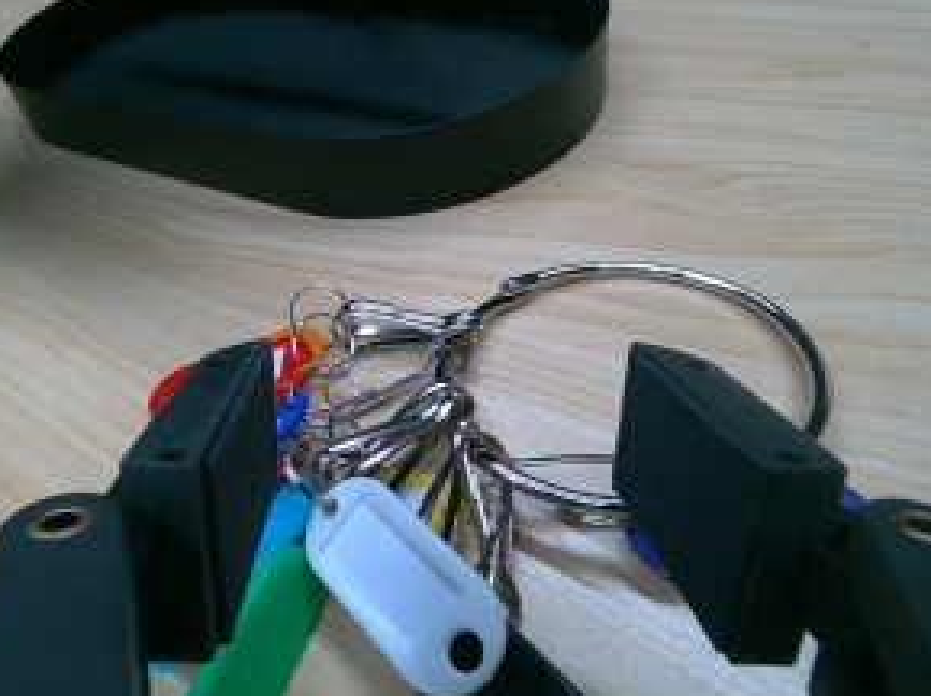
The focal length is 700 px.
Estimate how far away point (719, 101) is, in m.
0.246
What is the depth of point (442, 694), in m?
0.114
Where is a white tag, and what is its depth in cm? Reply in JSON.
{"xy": [423, 604], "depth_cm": 12.1}
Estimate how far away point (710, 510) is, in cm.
8.0
